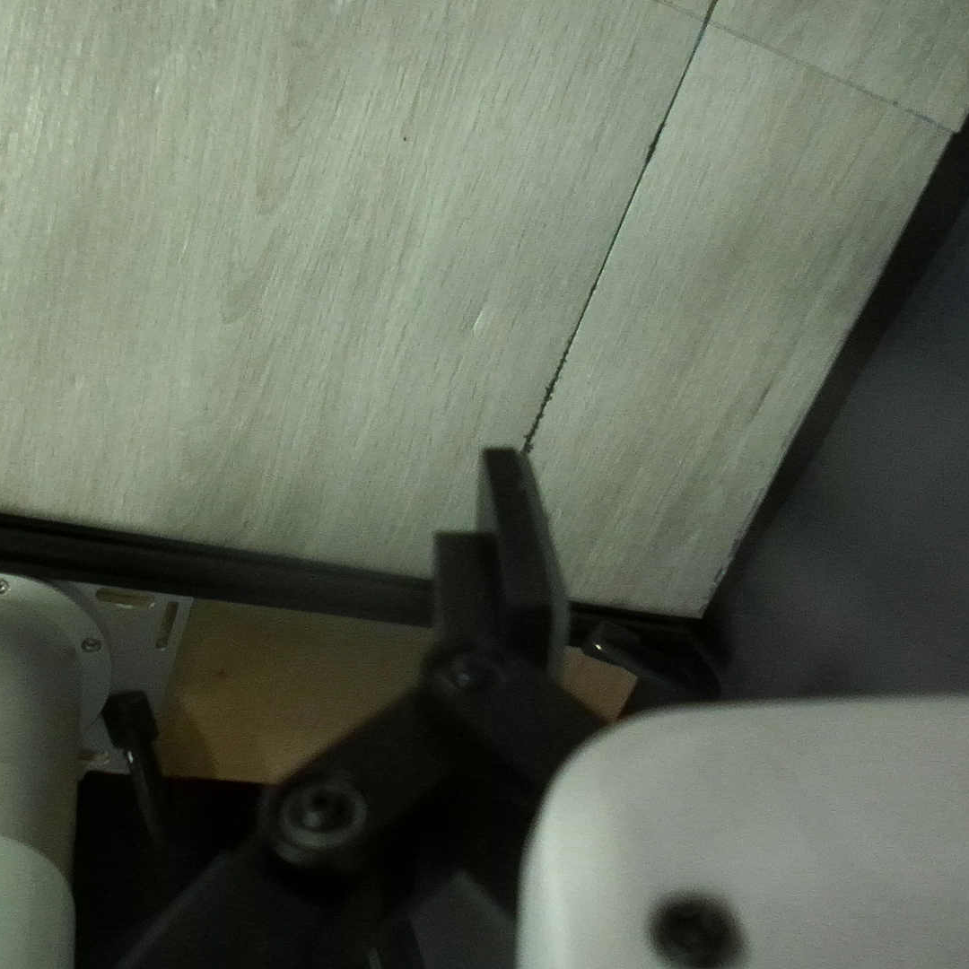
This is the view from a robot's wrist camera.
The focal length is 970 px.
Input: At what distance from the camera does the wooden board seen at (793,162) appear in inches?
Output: 18.2 inches.
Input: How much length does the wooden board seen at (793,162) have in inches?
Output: 11.6 inches.
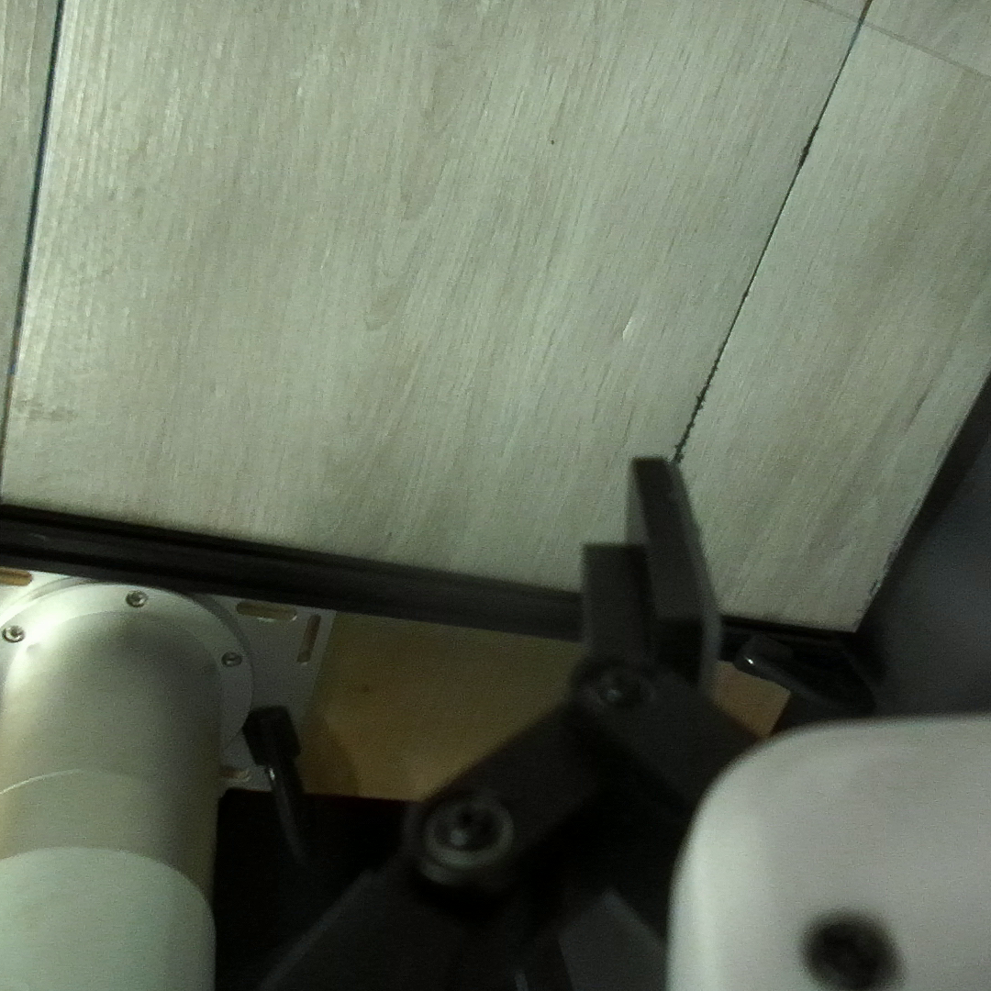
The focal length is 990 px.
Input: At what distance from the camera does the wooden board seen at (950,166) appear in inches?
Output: 18.2 inches.
